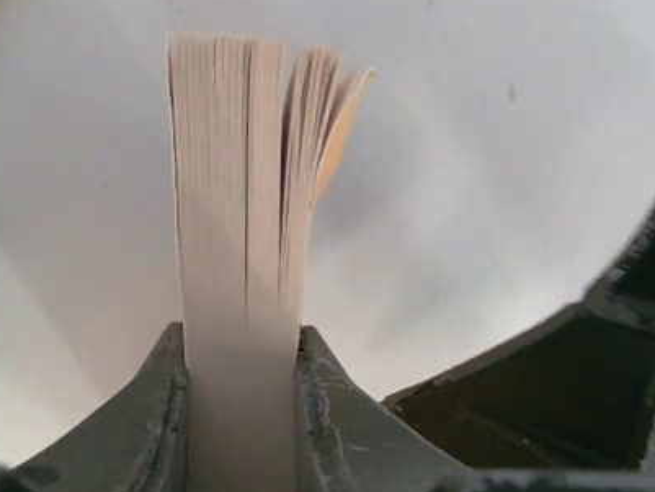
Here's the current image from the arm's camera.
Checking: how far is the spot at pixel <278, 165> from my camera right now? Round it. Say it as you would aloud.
twelve centimetres
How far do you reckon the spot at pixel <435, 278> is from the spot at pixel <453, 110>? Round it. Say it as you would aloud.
eight centimetres
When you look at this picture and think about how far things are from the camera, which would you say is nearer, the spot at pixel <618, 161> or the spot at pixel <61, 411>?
the spot at pixel <61, 411>
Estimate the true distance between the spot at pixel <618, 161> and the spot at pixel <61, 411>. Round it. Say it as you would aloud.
thirty centimetres
